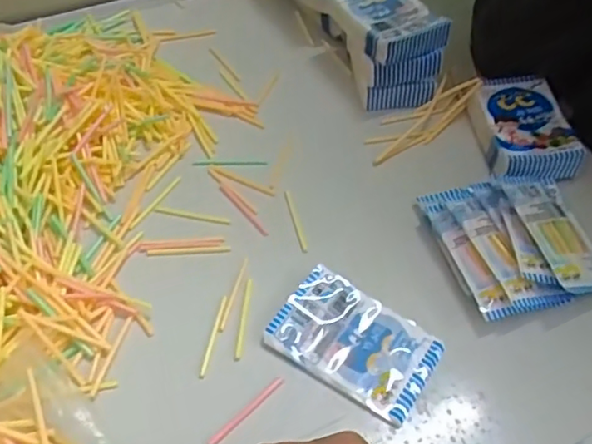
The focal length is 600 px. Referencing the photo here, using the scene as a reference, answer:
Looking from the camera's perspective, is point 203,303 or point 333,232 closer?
point 203,303

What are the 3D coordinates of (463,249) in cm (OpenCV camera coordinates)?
(12.3, 2.0, 44.3)

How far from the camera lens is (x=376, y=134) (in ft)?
1.776

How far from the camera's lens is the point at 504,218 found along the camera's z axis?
452mm

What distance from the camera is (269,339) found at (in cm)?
41.2

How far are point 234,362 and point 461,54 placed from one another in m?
0.406

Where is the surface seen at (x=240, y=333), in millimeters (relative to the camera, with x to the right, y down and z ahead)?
(-38, 77, 417)

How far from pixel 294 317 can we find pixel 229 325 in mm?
46

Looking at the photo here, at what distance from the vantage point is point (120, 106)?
52.7 cm

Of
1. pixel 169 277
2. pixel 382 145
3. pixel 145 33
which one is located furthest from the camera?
pixel 145 33

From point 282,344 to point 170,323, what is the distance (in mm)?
81

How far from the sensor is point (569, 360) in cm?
43.0

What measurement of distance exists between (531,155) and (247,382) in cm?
29.5

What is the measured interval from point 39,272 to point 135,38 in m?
0.297

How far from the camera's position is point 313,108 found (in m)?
0.572

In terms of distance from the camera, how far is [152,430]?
37.7 cm

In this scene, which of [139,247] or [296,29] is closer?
[139,247]

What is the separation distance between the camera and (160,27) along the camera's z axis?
0.645 metres

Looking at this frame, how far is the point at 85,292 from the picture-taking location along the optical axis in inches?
16.83

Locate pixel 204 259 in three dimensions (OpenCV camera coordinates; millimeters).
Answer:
(-69, 29, 457)

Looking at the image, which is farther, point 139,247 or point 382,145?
point 382,145

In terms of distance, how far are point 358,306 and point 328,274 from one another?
1.30 inches

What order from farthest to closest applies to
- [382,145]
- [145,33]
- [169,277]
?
[145,33] > [382,145] > [169,277]
